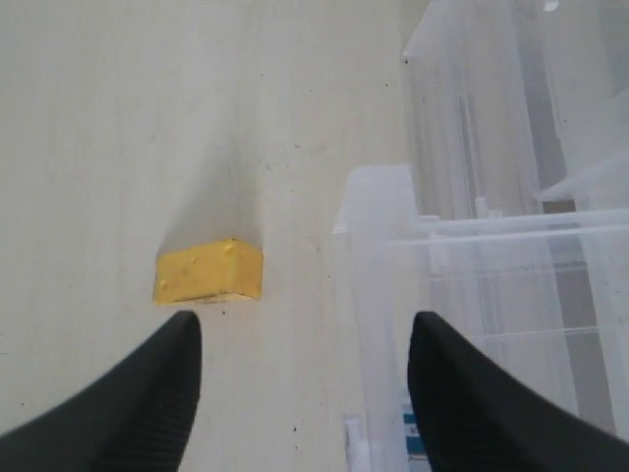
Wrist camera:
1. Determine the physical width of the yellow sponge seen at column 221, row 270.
About 36 millimeters, judging by the image.
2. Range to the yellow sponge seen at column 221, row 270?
Roughly 299 millimeters.
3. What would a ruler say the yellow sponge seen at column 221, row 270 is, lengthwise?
I'd put the yellow sponge seen at column 221, row 270 at 70 millimeters.
